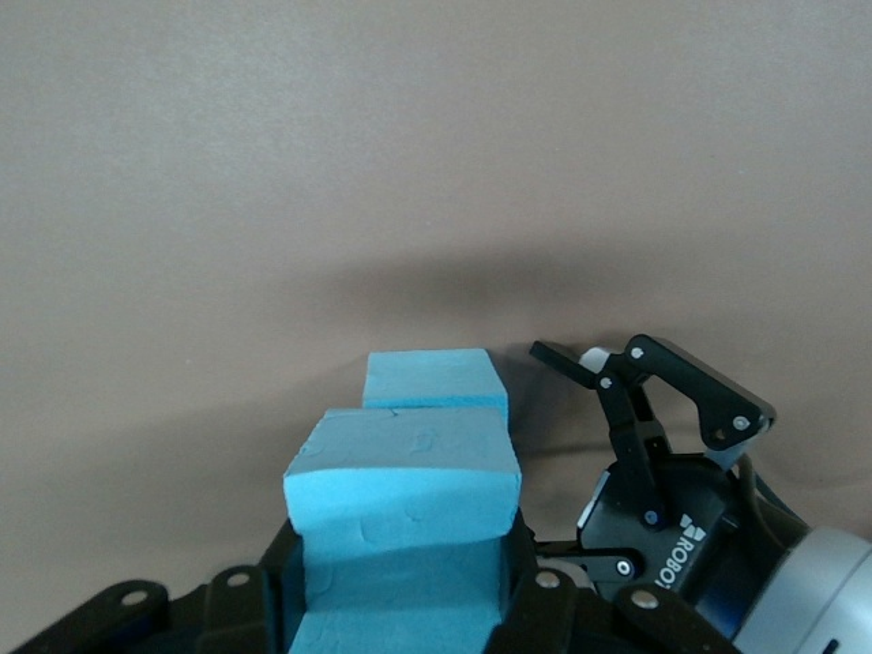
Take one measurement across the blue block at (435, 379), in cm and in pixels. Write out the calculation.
Physical size ≈ 6.0 cm
Opposite edges: (368, 371), (502, 387)
Apparent size = √((502 − 368)² + (387 − 371)²) = 135 px
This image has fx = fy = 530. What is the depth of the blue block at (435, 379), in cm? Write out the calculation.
Distance = focal length × physical size ÷ apparent size = 530 × 6.0 ÷ 135 = 23.6 cm
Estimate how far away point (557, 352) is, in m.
0.248
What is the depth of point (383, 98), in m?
0.235
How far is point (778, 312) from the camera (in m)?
0.286
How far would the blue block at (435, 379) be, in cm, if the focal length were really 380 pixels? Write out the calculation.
Distance = focal length × physical size ÷ apparent size = 380 × 6.0 ÷ 135 = 16.9 cm
